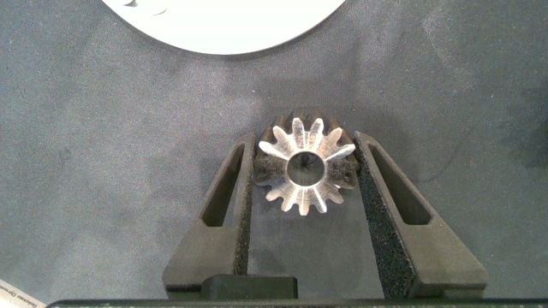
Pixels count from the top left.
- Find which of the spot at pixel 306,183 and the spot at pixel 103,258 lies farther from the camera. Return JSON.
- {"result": "spot at pixel 103,258"}
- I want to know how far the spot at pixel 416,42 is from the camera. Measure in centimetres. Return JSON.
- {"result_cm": 11.5}
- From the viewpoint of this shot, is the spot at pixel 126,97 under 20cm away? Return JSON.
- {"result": true}
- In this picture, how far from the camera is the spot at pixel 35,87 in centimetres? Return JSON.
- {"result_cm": 13.4}
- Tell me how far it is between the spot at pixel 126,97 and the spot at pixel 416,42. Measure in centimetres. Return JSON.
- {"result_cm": 13.3}
